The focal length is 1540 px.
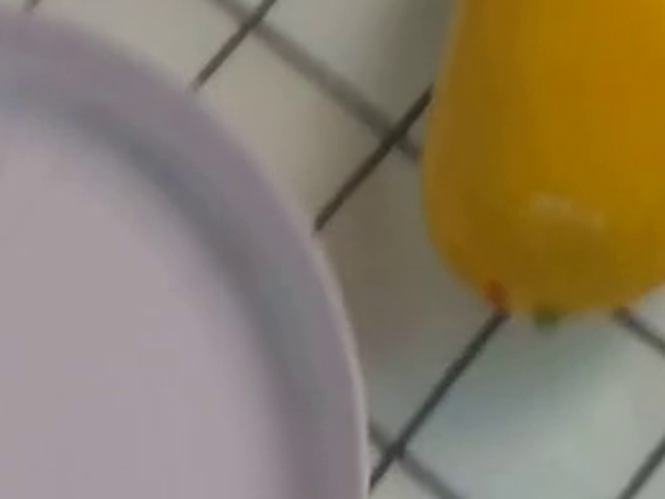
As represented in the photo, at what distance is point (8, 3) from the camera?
33.7cm

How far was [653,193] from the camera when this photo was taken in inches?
10.16

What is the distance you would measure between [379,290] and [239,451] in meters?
0.042

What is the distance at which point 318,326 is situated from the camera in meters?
0.296

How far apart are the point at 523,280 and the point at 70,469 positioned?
0.333 feet

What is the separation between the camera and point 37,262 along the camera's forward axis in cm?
31.9

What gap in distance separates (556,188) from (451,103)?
29mm

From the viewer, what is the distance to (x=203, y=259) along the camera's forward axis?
309 millimetres

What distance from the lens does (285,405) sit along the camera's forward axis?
0.297m

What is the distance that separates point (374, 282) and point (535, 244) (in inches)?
2.00

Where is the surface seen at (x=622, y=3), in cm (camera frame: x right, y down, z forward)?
(4.8, -4.1, 26.2)

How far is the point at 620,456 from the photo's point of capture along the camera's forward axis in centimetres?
28.5

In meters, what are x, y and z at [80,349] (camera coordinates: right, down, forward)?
(-0.051, 0.020, 0.313)

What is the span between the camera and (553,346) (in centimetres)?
29.2

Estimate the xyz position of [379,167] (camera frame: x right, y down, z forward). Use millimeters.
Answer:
(10, -16, 312)

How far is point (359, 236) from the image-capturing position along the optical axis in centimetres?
30.9

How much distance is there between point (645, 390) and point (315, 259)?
2.63 inches

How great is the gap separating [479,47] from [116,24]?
93 mm
